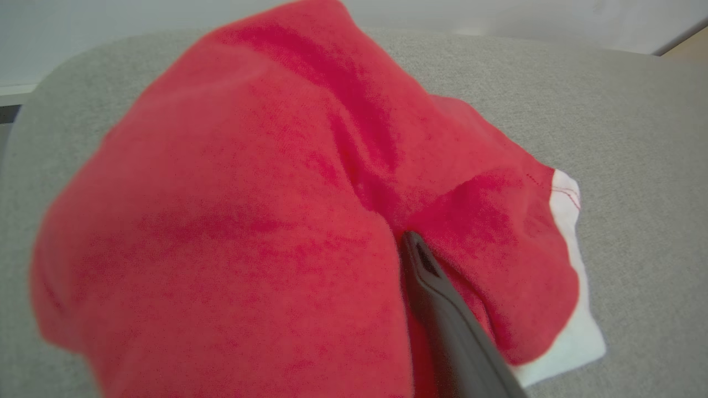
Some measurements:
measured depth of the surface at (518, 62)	17.7 centimetres
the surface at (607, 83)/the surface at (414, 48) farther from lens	the surface at (607, 83)
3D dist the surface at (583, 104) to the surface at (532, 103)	4.3 centimetres
